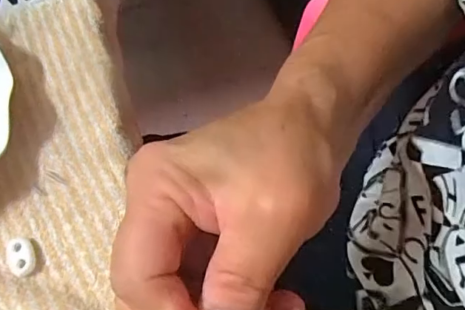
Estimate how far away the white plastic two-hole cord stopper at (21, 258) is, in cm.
27.1
